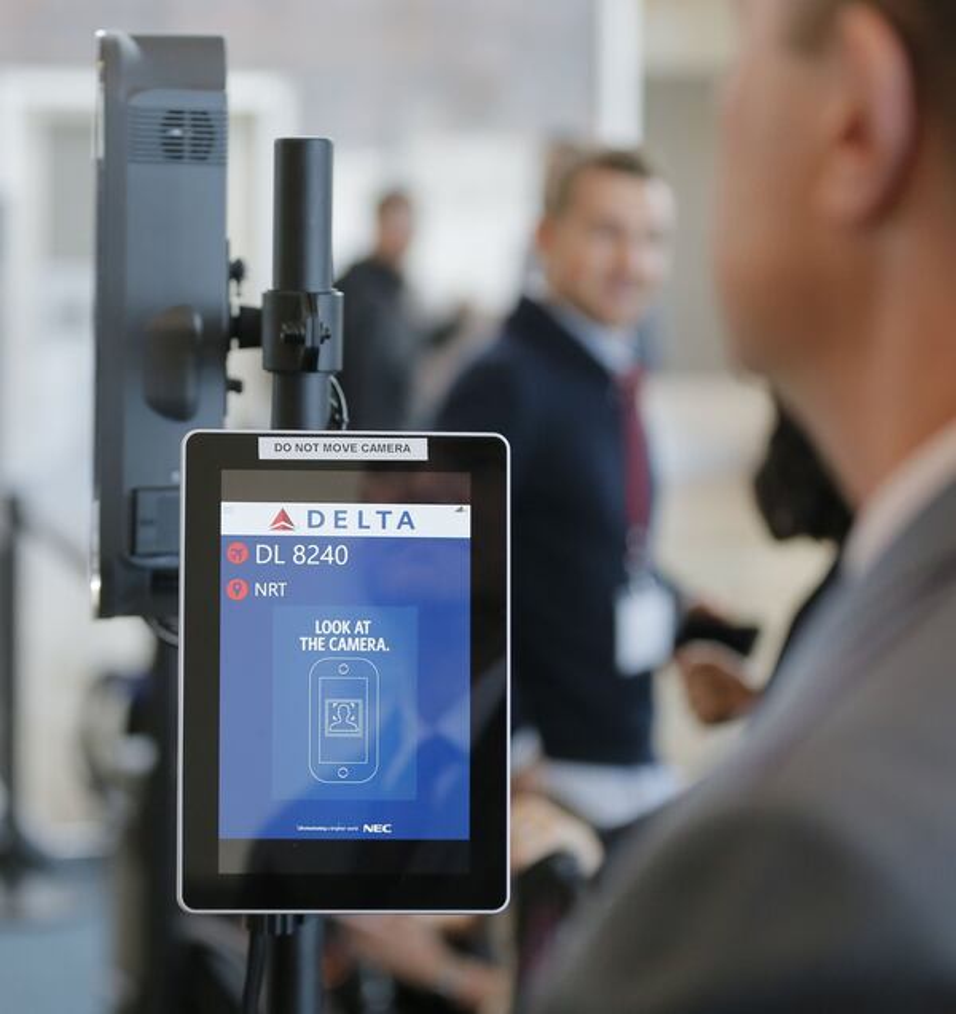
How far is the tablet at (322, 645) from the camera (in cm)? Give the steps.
Edges: (343, 432), (343, 914)
Actual span ≈ 25.8 cm
Apparent span = 914 - 432 = 482 px
Focal length ≈ 2820 px
Distance = focal length × actual span / apparent span = 2820 × 25.8 / 482 = 150.9 cm
